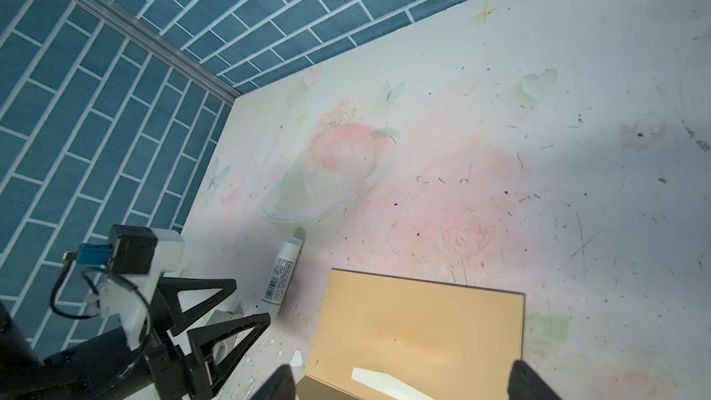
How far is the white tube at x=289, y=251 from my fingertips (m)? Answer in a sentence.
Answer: The distance separating the white tube at x=289, y=251 from the fingertips is 0.32 meters.
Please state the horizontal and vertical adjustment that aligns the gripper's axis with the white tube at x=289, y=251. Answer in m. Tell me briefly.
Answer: It's 0.14 meters left and 0.13 meters down.
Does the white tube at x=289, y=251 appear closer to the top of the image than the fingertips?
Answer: Yes.
